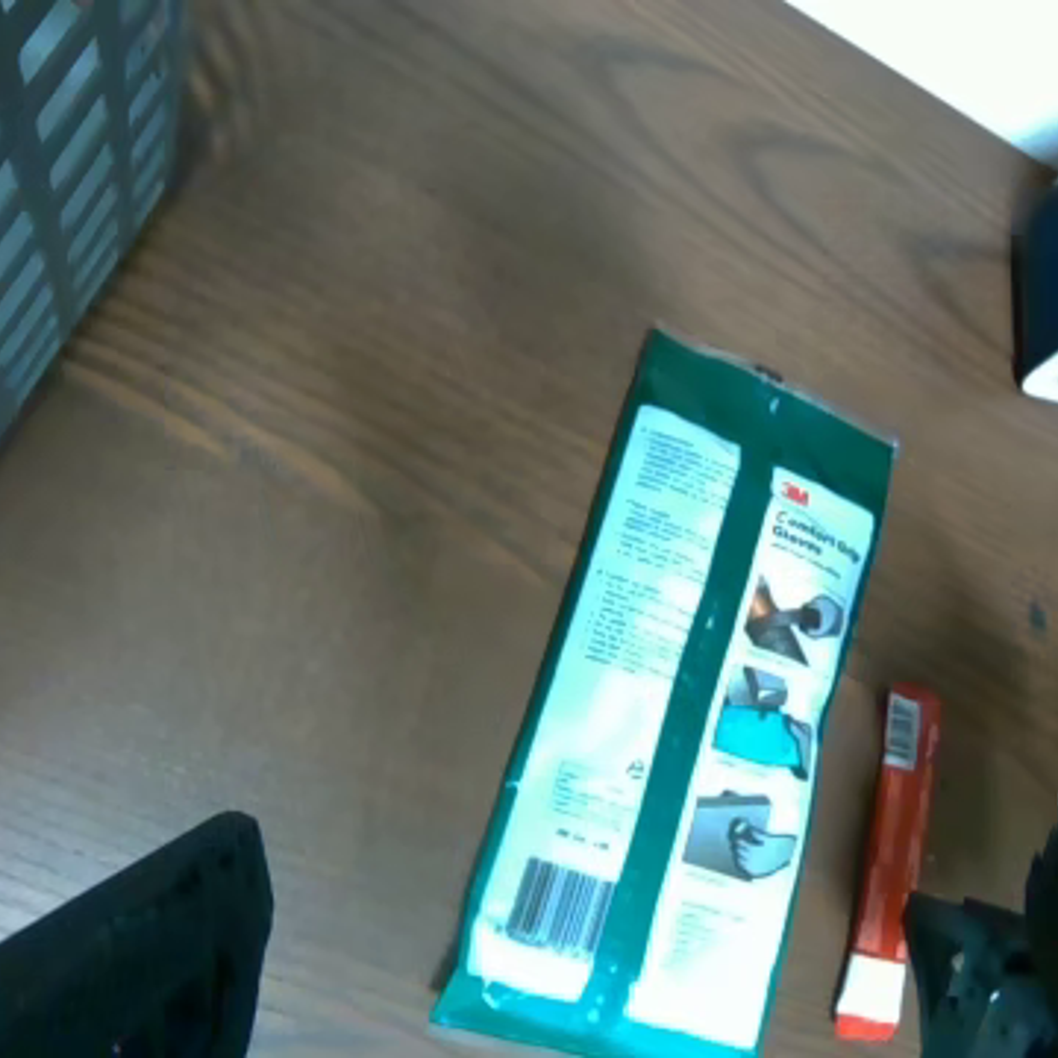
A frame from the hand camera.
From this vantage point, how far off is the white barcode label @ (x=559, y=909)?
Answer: 366 millimetres
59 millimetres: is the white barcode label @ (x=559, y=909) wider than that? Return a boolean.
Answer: false
